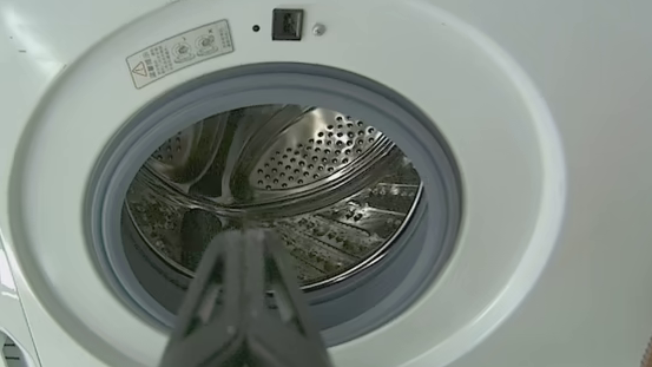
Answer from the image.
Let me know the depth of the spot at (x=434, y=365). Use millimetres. Approximately 664 millimetres.
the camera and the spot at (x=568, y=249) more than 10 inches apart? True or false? True.
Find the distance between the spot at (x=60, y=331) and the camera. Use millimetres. Approximately 564 millimetres.
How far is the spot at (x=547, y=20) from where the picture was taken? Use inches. Approximately 17.3 inches.
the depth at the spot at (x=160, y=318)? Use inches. Approximately 23.0 inches.
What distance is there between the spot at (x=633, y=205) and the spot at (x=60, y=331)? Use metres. Approximately 0.558 metres.
